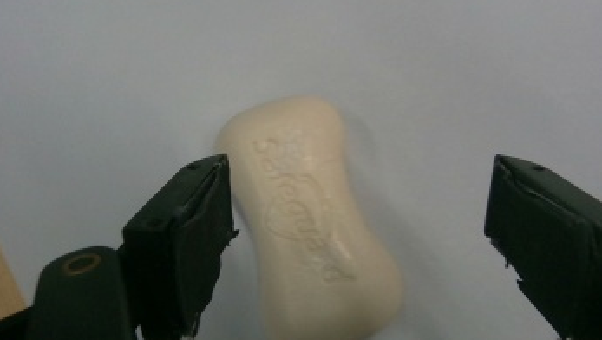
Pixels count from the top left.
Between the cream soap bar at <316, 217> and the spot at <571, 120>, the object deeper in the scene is the spot at <571, 120>.
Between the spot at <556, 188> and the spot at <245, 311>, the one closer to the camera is the spot at <556, 188>.
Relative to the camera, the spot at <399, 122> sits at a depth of 17.3 cm.
